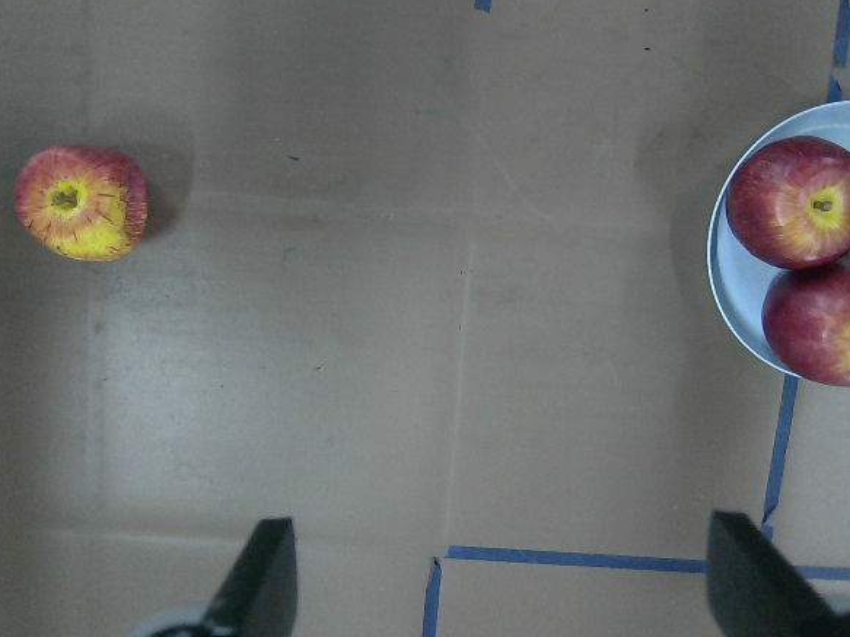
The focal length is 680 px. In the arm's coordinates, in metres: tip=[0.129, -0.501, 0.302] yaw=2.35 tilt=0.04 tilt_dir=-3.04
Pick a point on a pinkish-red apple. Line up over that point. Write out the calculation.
Pinkish-red apple: at (834, 319)
Where the gripper would land: (456, 335)
Gap right in the picture ≈ 0.223 m
Gap up in the picture ≈ 0.013 m
Picture right, in the arm's axes = (cos(yaw), sin(yaw)) = (cos(2.35), sin(2.35)) = (-0.703, 0.711)
Picture up, in the arm's axes = (-sin(yaw), cos(yaw)) = (-0.711, -0.703)
Move = gap right × picture right + gap up × picture up = 0.223 × (-0.703, 0.711) + 0.013 × (-0.711, -0.703) = (-0.166, 0.149) m
Target = tip + move = (0.129, -0.501) + (-0.166, 0.149) = (-0.037, -0.352) m
Distance to move = √((-0.166)² + 0.149²) = 0.223 m
Already lined up (within 0.02 m)? 0.223 ≥ 0.02, so no
